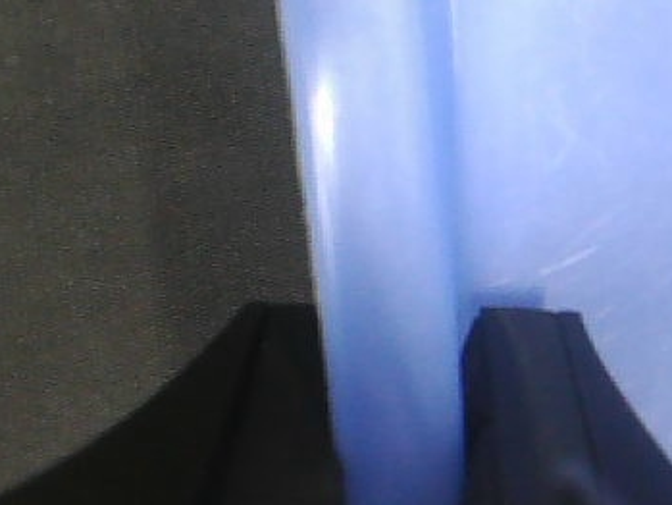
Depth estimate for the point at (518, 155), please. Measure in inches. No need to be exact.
5 in from the camera.

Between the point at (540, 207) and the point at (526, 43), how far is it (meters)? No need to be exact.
Estimated: 0.02 m.

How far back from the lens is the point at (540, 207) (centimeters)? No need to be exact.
12 cm from the camera.

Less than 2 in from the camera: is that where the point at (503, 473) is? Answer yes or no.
no

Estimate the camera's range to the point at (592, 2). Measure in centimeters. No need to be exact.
It's about 11 cm away.

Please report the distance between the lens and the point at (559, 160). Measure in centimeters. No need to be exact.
The point at (559, 160) sits about 12 cm away.

